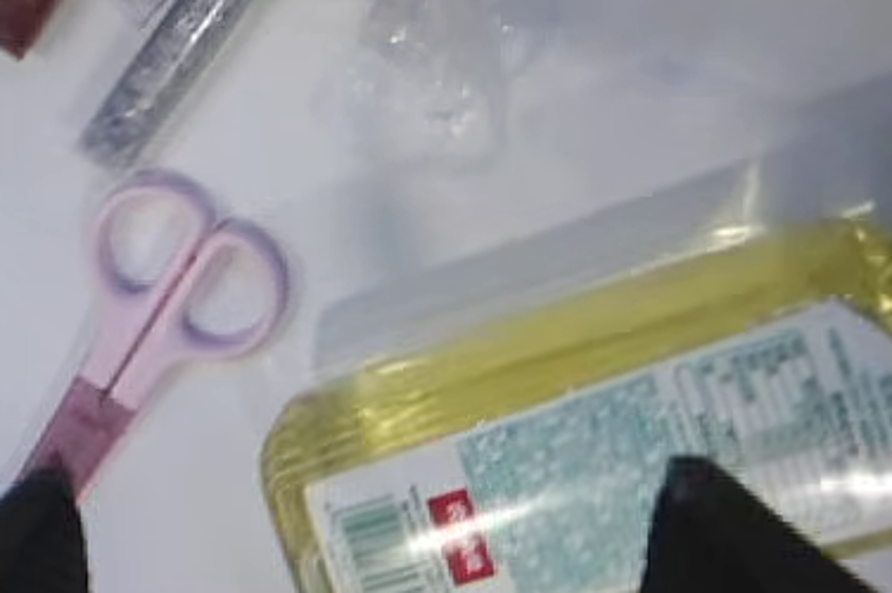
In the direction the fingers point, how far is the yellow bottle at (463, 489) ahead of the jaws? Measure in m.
0.088m

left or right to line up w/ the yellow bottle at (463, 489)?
right

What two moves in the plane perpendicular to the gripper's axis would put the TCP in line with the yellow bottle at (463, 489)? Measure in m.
right 0.022m, then down 0.064m

